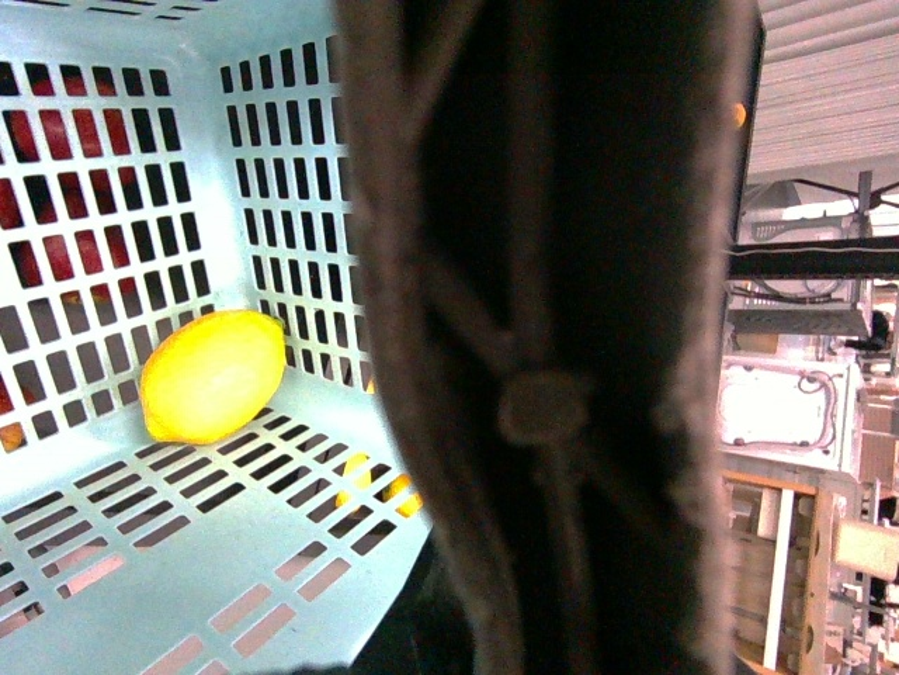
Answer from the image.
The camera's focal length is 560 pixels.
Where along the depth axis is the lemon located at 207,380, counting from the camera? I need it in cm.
28.4 cm

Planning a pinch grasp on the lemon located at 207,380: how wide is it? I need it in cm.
6.9 cm

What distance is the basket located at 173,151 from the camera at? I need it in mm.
283 mm

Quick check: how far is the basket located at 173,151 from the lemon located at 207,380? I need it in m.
0.118 m

